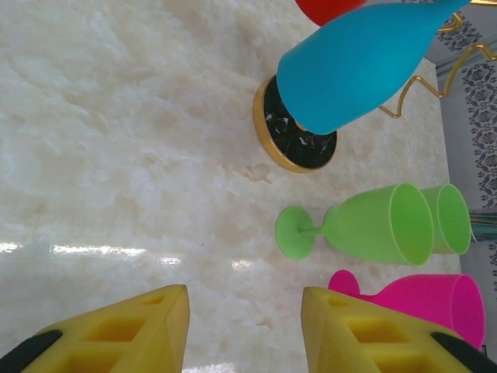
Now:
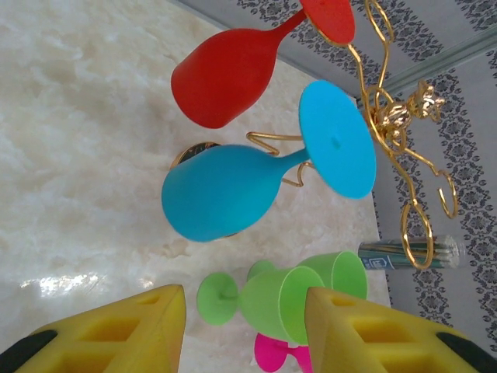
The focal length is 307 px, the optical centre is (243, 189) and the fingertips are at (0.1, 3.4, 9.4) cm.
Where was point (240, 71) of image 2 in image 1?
out of view
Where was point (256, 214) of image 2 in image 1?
[399, 80]
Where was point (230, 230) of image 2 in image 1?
[356, 112]
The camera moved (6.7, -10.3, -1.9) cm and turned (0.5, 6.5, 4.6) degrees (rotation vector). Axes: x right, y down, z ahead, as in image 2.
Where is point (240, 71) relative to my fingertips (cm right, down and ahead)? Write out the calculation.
Match in image 1: out of view, so can't triangulate
Estimated depth ≈ 27.6 cm
Right of the camera = (x - centre x) × depth / focal length = (240 - 243) × 27.6 / 307 = -0.3 cm
Down from the camera = (y - centre y) × depth / focal length = (71 - 189) × 27.6 / 307 = -10.6 cm
Offset = (right, down, depth) - fingertips = (-0.3, -10.6, 27.6) - (0.1, 3.4, 9.4) = (-0.4, -14.0, 18.2) cm
Would closing now pinch that exact spot? no
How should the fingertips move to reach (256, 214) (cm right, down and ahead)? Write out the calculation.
Match in image 1: (399, 80)
Lens distortion: small
Corrected for the turn = (399, 80) rotated by (-0.5, -6.5, -4.6) degrees = (349, 78)
Shift in y = 78 - 214 = -136 px
Pixels from centre = 78 - 189 = -111 px
Depth = (focal length × move down - pixels from centre × move ahead) / shift = (307 × (-10.3) - (-111) × (-1.9)) / (-136) = (-3162.1 - 210.9) / (-136) = -3373 / (-136) = 24.8 cm
Right of the camera = (x - centre x) × depth / focal length = (256 - 243) × 24.8 / 307 = 1.1 cm
Down from the camera = (y - centre y) × depth / focal length = (214 - 189) × 24.8 / 307 = 2.0 cm
Offset = (right, down, depth) - fingertips = (1.1, 2.0, 24.8) - (0.1, 3.4, 9.4) = (1.0, -1.4, 15.4) cm
Would closing now pinch that exact spot? no
